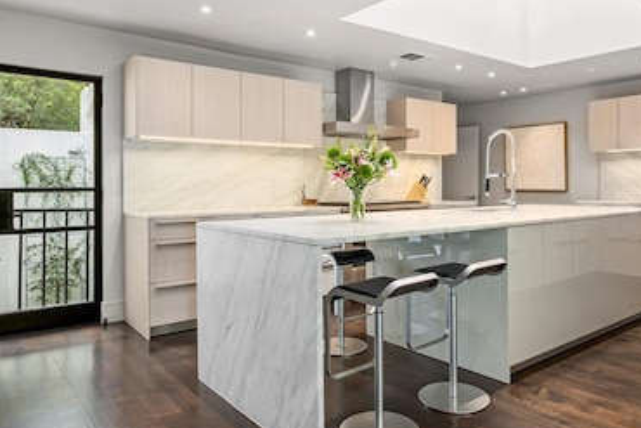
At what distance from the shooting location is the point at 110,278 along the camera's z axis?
446 centimetres

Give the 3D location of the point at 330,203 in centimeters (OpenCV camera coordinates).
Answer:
(10, -12, 549)

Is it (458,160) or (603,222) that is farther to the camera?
(458,160)

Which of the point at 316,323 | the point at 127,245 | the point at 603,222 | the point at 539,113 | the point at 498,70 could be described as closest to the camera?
the point at 316,323

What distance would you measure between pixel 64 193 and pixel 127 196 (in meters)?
0.49

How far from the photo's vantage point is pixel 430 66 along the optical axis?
5821mm

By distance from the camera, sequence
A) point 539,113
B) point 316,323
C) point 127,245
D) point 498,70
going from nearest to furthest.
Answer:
point 316,323 → point 127,245 → point 498,70 → point 539,113

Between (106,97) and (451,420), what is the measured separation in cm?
369

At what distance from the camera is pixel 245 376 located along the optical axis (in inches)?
103

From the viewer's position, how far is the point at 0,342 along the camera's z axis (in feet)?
12.9

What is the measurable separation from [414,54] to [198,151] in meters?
2.44

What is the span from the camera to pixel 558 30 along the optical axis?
5356 millimetres

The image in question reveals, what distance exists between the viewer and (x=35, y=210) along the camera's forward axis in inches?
165

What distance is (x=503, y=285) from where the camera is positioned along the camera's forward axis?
2.95 meters

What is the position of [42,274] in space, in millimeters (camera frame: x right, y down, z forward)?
(-2289, 489, 4294)

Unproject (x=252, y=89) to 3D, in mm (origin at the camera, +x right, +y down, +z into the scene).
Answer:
(-649, -1195, 4814)

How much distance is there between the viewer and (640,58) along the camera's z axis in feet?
17.4

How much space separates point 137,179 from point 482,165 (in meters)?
5.68

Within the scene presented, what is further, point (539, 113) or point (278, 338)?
point (539, 113)

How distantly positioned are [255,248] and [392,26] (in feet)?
9.67

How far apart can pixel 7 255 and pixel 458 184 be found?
6.57 m

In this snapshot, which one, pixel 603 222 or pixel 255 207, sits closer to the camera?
pixel 603 222

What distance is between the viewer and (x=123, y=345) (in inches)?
150
